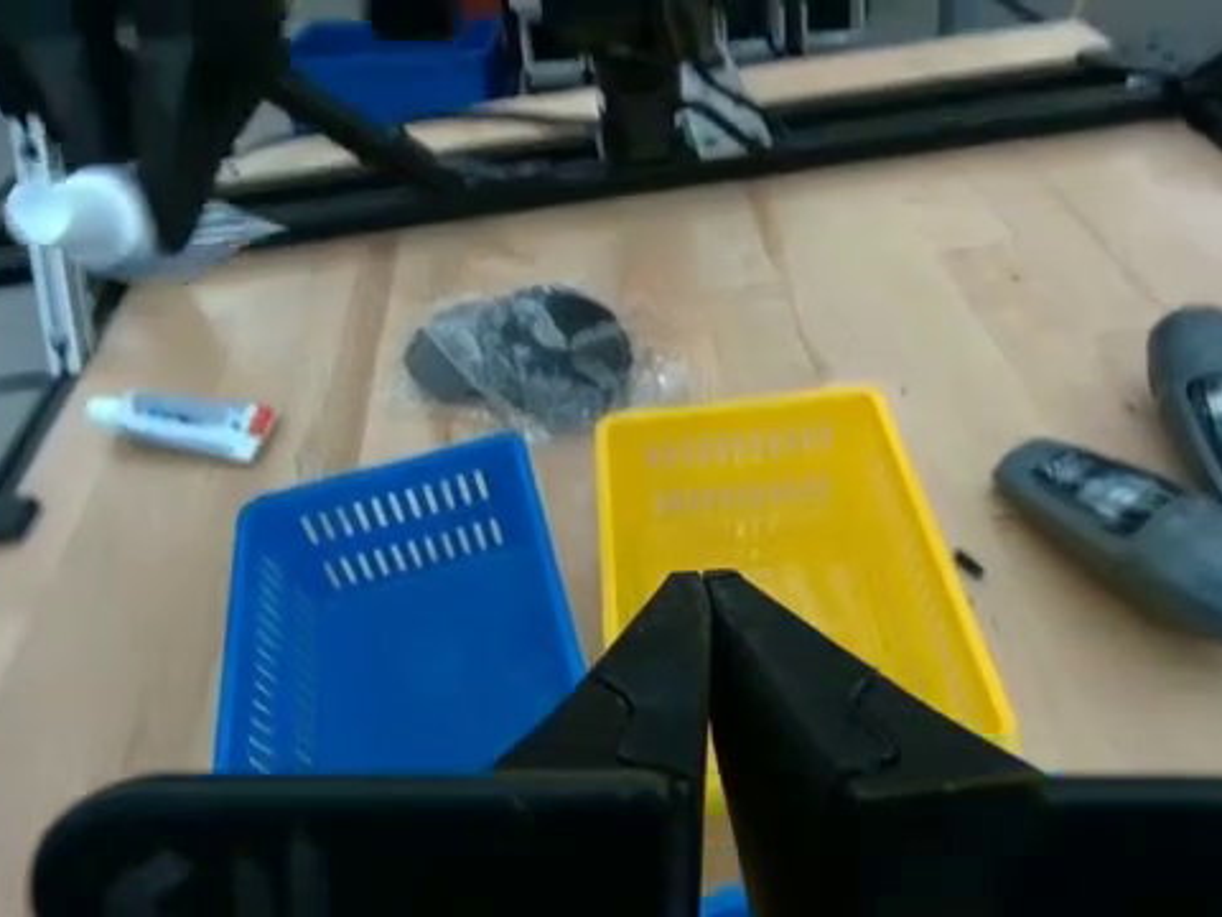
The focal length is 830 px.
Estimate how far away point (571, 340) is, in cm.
42.4
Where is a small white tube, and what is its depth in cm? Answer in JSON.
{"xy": [189, 424], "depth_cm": 42.7}
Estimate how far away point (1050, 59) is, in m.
0.603
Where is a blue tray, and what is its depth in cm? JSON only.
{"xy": [403, 661], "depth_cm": 32.8}
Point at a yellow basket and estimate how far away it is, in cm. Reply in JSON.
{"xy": [759, 485], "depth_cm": 34.5}
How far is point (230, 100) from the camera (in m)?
0.241
